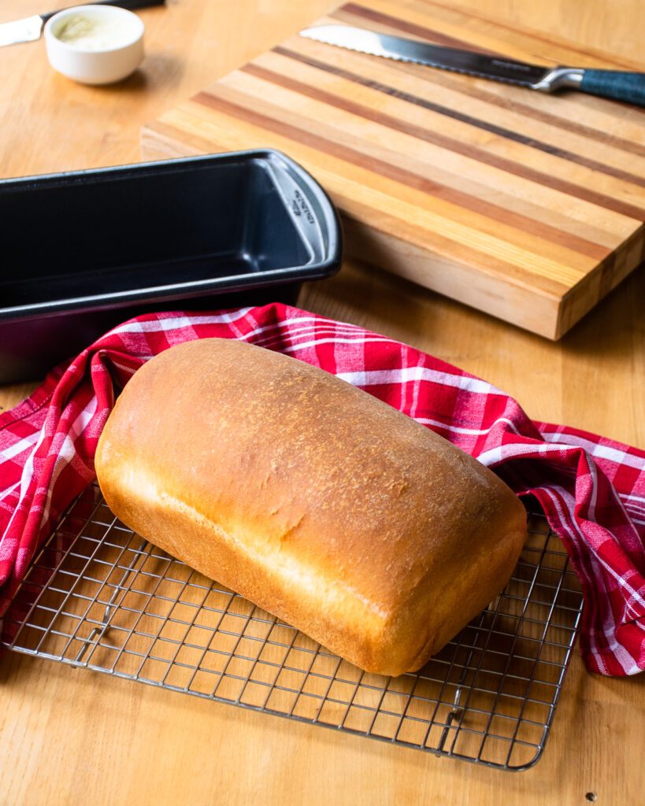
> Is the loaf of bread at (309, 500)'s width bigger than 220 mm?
Nope
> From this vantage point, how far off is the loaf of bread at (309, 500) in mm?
Approximately 695 mm
